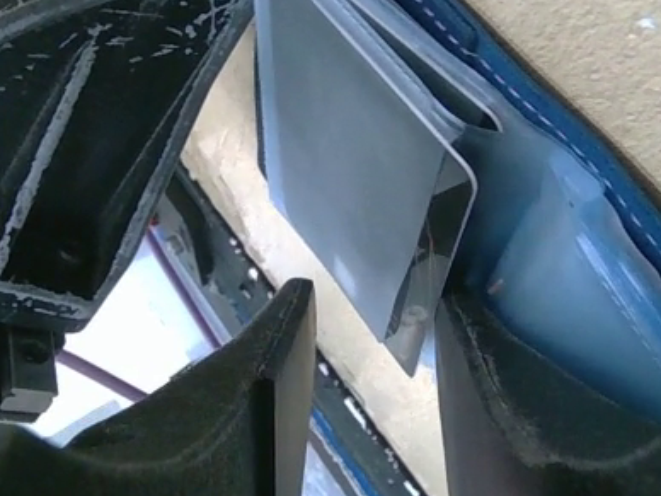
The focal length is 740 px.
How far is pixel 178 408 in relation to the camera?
0.273 feet

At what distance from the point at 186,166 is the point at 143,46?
201 millimetres

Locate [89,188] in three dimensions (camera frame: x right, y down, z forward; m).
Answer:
(-0.050, -0.013, 0.156)

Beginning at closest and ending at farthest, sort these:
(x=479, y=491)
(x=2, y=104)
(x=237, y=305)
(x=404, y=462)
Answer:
(x=479, y=491)
(x=2, y=104)
(x=404, y=462)
(x=237, y=305)

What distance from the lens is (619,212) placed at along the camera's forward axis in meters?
0.094

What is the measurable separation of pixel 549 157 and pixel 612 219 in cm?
1.2

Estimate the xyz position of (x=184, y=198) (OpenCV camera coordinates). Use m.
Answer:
(-0.067, -0.023, 0.351)

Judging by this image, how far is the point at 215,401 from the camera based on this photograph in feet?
0.281

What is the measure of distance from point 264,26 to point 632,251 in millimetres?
85

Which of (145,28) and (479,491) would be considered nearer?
(479,491)

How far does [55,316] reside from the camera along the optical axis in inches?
6.21

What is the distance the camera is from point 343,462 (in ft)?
1.152

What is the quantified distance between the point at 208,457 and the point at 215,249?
0.988 ft

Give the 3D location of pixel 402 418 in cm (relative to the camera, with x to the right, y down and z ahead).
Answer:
(2.5, 5.7, 25.2)

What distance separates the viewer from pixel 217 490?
0.205 feet

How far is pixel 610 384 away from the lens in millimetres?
104

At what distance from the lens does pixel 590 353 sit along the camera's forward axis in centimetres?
10.5

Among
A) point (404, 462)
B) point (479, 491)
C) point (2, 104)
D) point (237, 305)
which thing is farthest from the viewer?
point (237, 305)

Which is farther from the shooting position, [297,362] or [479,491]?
[297,362]

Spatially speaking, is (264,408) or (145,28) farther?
(145,28)

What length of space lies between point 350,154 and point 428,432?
12.5cm

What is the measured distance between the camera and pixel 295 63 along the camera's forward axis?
14.1 centimetres

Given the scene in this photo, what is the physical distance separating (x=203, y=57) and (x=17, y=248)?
54 mm
